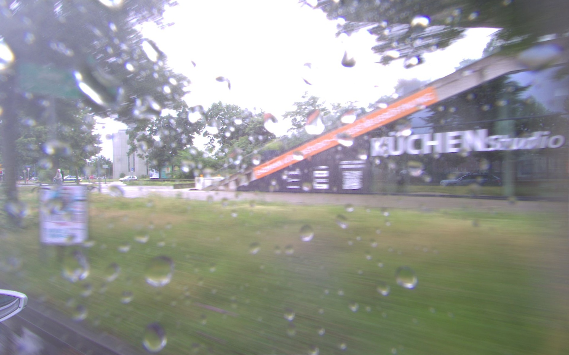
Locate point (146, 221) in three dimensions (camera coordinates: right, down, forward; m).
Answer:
(-3.42, 0.92, 7.17)

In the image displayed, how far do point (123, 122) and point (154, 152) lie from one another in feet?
181

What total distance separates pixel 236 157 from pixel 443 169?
39.6m

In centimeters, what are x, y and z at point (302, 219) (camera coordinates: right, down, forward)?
(46, 93, 771)

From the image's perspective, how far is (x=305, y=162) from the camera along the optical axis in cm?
1836

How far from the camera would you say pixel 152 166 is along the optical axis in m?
59.0

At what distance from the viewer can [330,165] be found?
17387 mm

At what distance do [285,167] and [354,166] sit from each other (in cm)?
474

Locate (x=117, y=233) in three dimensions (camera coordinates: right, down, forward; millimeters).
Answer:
(-3571, 1049, 6218)

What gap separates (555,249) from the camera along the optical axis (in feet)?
14.8

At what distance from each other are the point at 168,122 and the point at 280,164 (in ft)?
154

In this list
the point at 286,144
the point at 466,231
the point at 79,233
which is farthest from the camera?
the point at 286,144

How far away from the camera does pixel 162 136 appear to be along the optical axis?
5673 cm

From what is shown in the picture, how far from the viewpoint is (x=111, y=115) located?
7837 millimetres

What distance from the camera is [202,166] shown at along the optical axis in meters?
51.2

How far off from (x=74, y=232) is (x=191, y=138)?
188 ft

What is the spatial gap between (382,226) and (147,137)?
199ft

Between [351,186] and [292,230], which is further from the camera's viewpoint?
[351,186]

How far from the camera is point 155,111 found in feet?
25.8

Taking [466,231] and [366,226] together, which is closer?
[466,231]

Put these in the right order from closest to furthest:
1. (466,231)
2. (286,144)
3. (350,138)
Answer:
(466,231)
(350,138)
(286,144)

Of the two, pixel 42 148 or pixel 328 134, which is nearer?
pixel 328 134

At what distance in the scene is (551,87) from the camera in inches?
85.1
